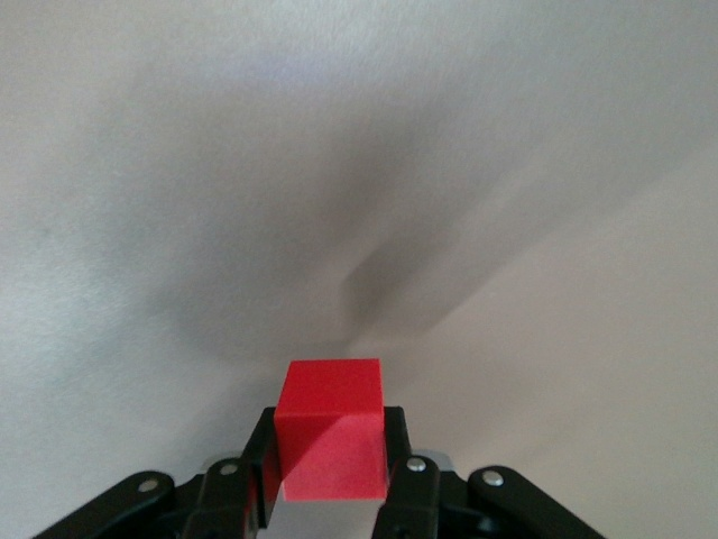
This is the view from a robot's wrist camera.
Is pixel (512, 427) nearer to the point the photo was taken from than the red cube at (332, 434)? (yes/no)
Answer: no
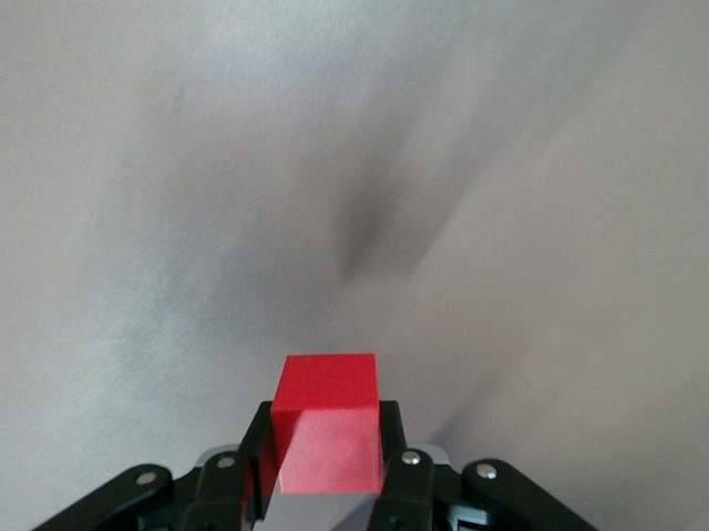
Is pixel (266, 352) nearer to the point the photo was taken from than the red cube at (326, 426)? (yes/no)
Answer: no
